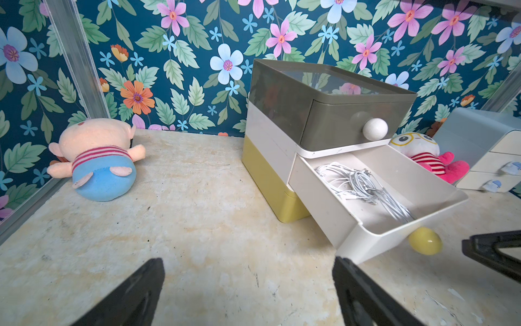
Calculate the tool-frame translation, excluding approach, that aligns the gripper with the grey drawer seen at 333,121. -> The sideways and vertical offset from the gripper's axis to the grey drawer seen at 333,121 is 101 millimetres right and 30 millimetres up.
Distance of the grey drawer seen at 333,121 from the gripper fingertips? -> The distance separating the grey drawer seen at 333,121 from the fingertips is 193 millimetres.
